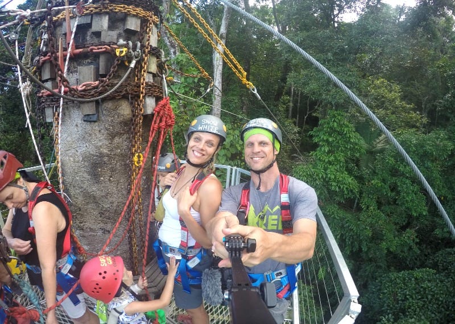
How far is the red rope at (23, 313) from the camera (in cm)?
191.3
